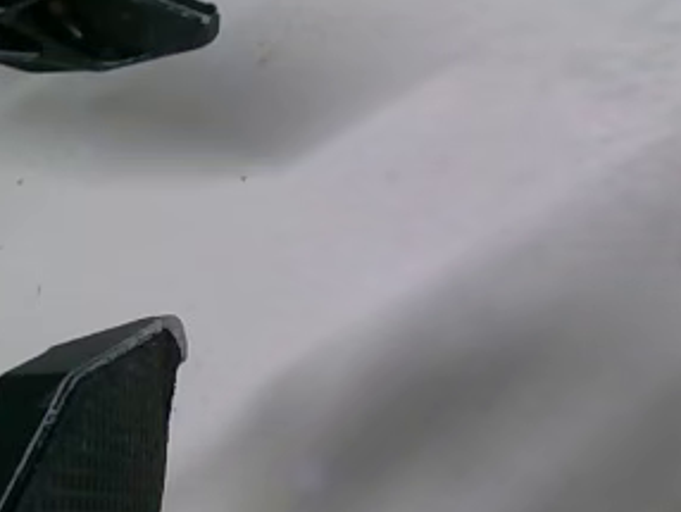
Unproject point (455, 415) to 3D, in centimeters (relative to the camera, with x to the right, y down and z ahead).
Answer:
(1.8, 2.5, 14.3)

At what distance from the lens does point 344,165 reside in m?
0.183

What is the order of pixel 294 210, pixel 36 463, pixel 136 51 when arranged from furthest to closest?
pixel 294 210
pixel 136 51
pixel 36 463

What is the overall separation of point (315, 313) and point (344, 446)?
0.089ft

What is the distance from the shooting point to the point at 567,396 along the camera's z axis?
0.141 metres

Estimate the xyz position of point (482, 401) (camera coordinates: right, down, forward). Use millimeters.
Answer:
(22, 22, 143)

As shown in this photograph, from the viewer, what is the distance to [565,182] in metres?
0.169

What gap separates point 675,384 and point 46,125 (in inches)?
5.52

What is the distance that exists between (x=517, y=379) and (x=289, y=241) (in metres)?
0.051

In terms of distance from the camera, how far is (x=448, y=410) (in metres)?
0.144

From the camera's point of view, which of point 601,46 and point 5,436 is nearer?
point 5,436

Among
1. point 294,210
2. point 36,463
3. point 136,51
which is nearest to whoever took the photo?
point 36,463

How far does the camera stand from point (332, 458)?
142 mm

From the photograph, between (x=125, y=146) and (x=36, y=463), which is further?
(x=125, y=146)

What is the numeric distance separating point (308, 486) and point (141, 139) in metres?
0.090

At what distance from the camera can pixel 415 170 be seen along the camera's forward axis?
17.9 centimetres

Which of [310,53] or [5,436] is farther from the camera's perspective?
[310,53]

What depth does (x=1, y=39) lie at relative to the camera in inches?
5.17

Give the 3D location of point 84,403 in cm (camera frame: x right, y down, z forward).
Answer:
(-2.0, 1.2, 7.6)

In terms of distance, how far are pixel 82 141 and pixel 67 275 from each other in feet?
0.118

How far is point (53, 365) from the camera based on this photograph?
8.0cm

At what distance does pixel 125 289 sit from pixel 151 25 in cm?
5.9

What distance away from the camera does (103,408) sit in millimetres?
80
